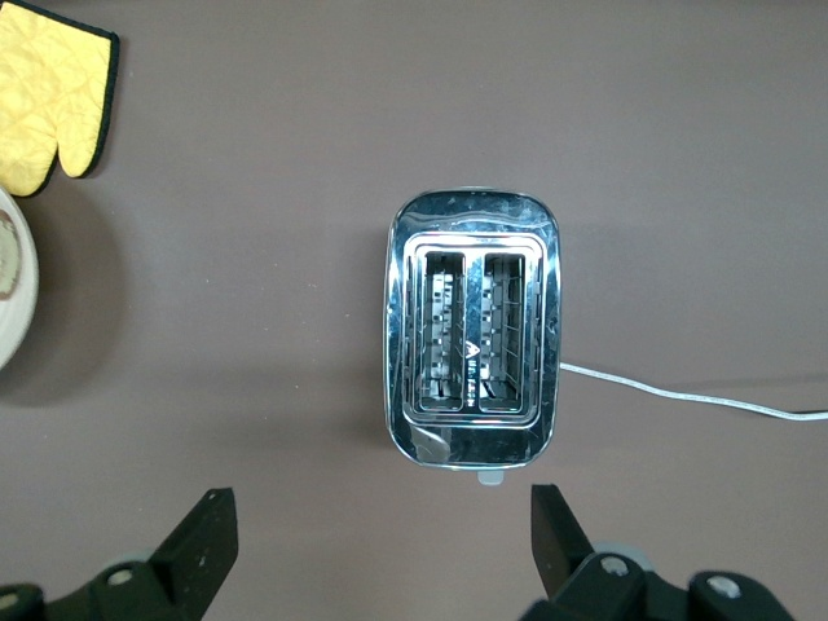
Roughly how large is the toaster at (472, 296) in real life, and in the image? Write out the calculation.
Actual span ≈ 24.6 cm
Edges: (472, 189), (472, 470)
Apparent span = 470 - 189 = 281 px
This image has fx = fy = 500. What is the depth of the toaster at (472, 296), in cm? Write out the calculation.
Depth = focal length × actual span / apparent span = 500 × 24.6 / 281 = 43.8 cm
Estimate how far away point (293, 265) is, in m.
0.623
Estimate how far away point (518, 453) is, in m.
0.438
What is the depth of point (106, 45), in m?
0.610
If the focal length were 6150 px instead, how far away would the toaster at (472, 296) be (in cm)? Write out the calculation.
Depth = focal length × actual span / apparent span = 6150 × 24.6 / 281 = 538.4 cm
